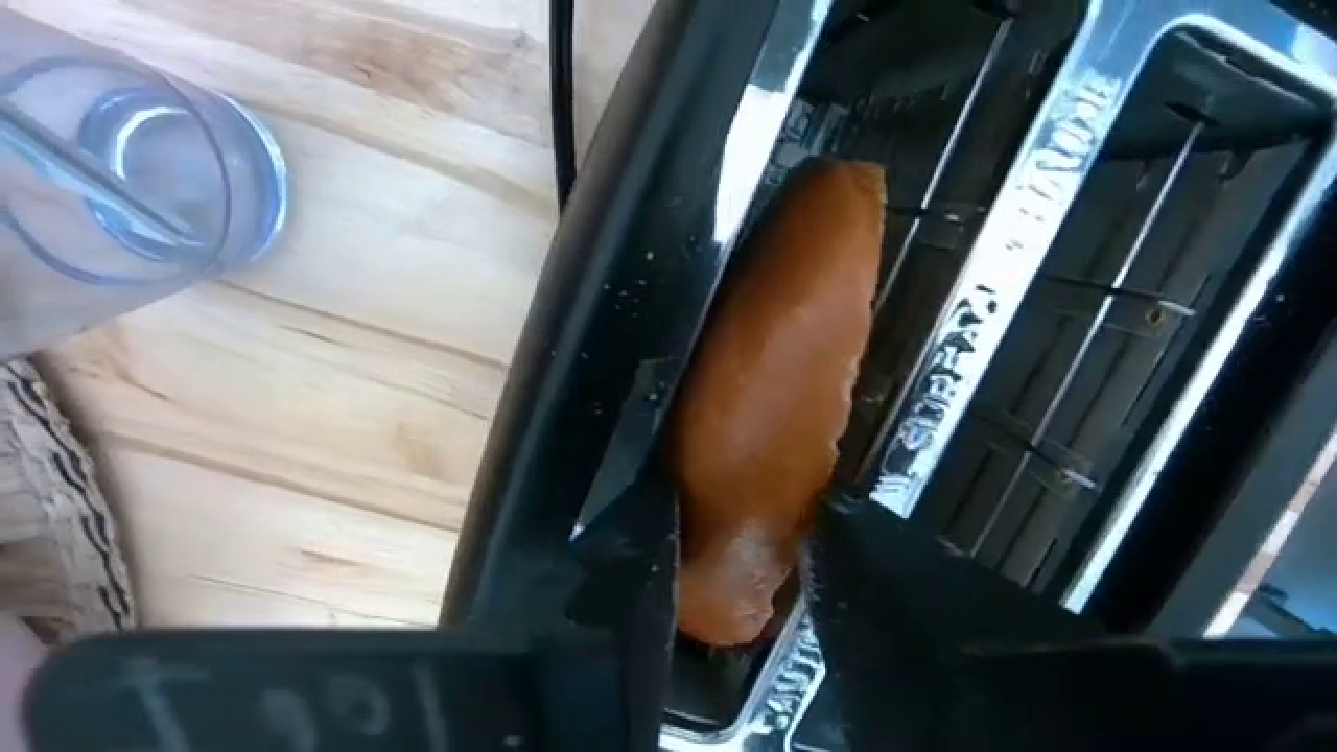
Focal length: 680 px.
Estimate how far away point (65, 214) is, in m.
0.22
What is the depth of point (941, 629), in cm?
6.0
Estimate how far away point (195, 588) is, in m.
0.27
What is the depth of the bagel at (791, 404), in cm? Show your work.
Real span ~ 2.3 cm
Edge pixels: (688, 376), (847, 420)
Span in pixels = sqrt((847 - 688)**2 + (420 - 376)**2) = 165 px
Depth = focal length * real span / span in pixels = 680 * 2.3 / 165 = 9.5 cm
